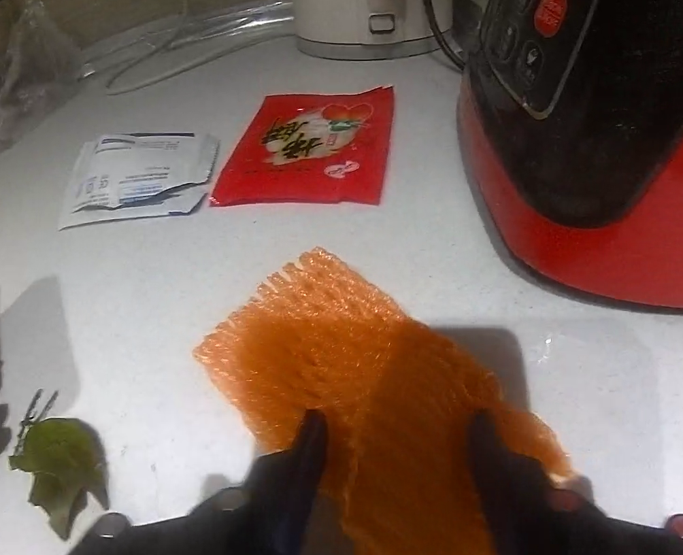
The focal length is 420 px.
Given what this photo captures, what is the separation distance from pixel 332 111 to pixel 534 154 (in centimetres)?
16.1

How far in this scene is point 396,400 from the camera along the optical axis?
118 mm

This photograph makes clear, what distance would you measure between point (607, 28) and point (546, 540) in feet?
0.436

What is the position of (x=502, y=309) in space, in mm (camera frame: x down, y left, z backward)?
(12, -62, -154)

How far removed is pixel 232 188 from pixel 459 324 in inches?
5.46

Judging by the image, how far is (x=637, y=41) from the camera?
3.17 inches

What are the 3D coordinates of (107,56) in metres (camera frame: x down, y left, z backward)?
(-0.294, 0.317, -0.435)

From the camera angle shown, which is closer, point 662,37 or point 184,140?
point 662,37

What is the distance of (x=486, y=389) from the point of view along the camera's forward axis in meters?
0.122

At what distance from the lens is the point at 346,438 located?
0.114 metres

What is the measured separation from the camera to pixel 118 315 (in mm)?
176

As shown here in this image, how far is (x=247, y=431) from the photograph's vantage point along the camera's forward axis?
0.136 m

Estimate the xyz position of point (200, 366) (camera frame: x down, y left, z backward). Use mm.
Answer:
(33, 55, -154)

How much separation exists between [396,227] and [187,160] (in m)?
0.137

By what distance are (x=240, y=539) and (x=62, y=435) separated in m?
0.109

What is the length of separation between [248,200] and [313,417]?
5.17 inches

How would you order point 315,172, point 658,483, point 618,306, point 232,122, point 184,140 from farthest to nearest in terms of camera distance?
point 232,122 > point 184,140 > point 315,172 > point 618,306 > point 658,483

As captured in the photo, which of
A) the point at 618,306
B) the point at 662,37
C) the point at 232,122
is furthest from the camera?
the point at 232,122

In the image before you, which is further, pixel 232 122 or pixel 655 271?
pixel 232 122

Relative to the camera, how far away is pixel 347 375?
0.126 m

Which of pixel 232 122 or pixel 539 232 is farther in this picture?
pixel 232 122

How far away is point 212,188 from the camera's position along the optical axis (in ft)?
0.737

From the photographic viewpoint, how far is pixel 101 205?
0.733 ft
